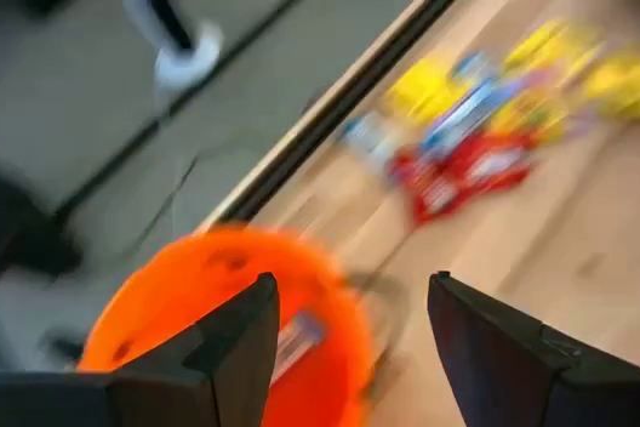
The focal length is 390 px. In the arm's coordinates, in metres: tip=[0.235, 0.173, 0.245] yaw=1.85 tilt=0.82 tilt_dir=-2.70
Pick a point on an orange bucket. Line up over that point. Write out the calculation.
Orange bucket: pixel (207, 266)
Spot straight below the gripper: (384, 374)
Gap right in the picture ≈ -0.123 m
Gap up in the picture ≈ 0.069 m
Picture right, in the arm's axes = (cos(yaw), sin(yaw)) = (cos(1.85), sin(1.85)) = (-0.276, 0.961)
Picture up, in the arm's axes = (-sin(yaw), cos(yaw)) = (-0.961, -0.276)
Move = gap right · picture right + gap up · picture up = -0.123 · (-0.276, 0.961) + 0.069 · (-0.961, -0.276) = (-0.032, -0.137) m
Target = tip + move = (0.235, 0.173) + (-0.032, -0.137) = (0.203, 0.036) m
Length of the move = √((-0.032)² + (-0.137)²) = 0.141 m
Lined up before the move (within 0.02 m)? 0.141 ≥ 0.02, so no
